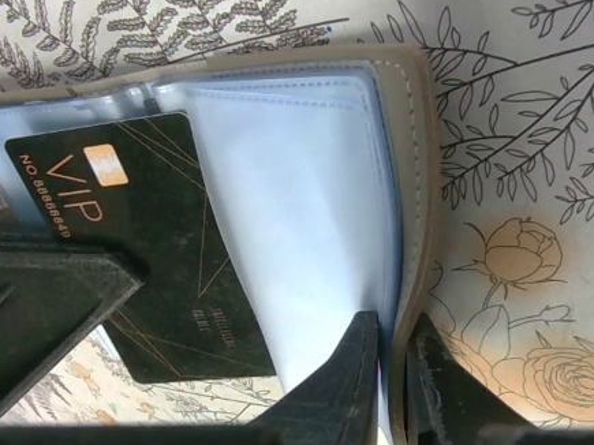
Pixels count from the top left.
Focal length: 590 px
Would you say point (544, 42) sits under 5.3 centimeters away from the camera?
Nope
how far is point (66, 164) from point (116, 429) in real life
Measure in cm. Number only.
14.2
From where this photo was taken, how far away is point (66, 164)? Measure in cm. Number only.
16.6
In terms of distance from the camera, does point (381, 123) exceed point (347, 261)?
Nope
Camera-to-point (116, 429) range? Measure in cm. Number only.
3.6
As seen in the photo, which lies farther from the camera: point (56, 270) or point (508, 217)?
point (56, 270)
